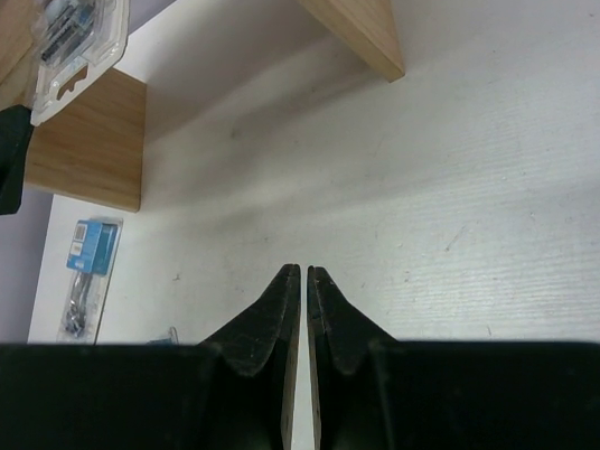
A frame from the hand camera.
<question>Does point (84,40) lie beyond 30 centimeters of the camera?
[a] No
[b] Yes</question>
<answer>a</answer>
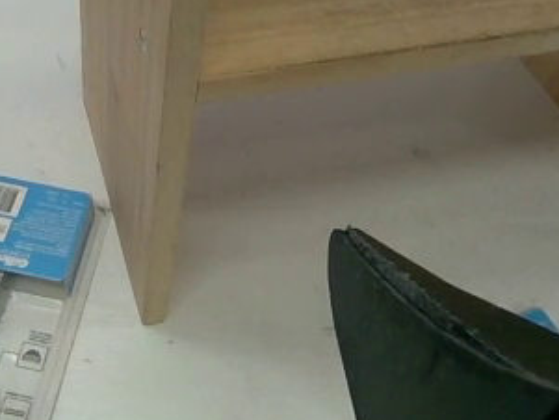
<question>Does point (253,123) lie beyond 90 centimeters of the camera?
[a] No
[b] Yes</question>
<answer>a</answer>
